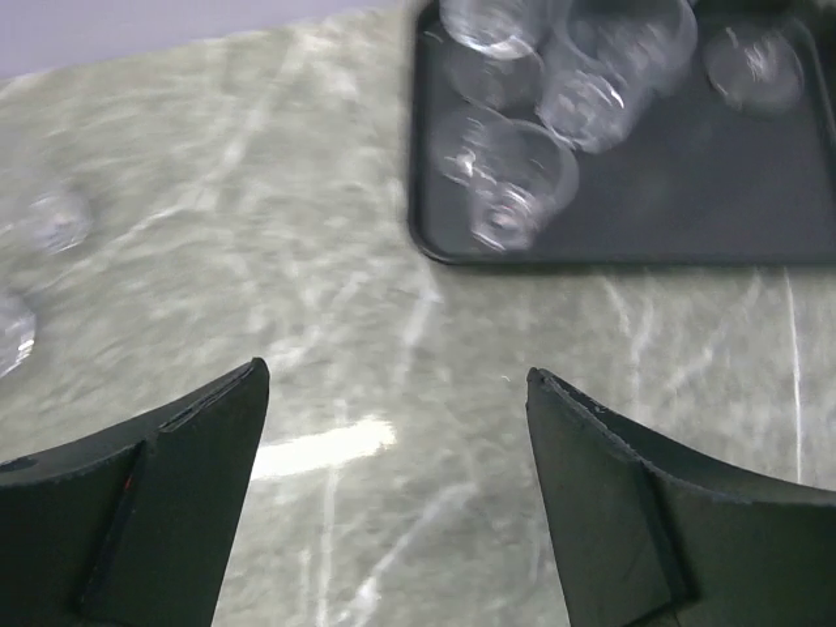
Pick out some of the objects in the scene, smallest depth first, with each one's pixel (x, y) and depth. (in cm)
black tray: [700, 180], 37.8 cm
clear plastic cup: [528, 176], 38.2 cm
clear plastic cup: [39, 204], 38.5 cm
clear plastic cup: [465, 135], 39.1 cm
clear plastic cup: [753, 68], 40.2 cm
clear plastic cup: [481, 80], 40.5 cm
clear plastic cup: [606, 60], 40.9 cm

